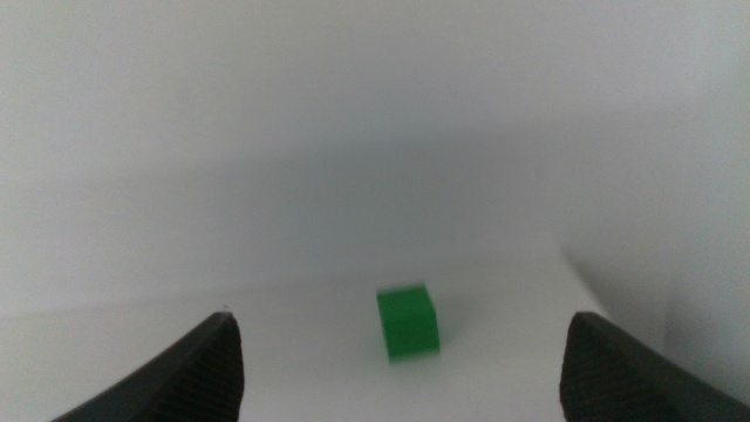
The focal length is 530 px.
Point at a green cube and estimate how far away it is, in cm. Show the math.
Pixel: (408, 321)
Edges: (402, 286), (416, 358)
Apparent size = √((416 - 402)² + (358 - 286)²) = 73 px
True size ≈ 6.7 cm
Depth = focal length · true size / apparent size = 530 · 6.7 / 73 = 48.6 cm
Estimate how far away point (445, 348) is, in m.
0.496
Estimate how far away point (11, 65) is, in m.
0.538
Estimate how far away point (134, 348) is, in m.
0.534
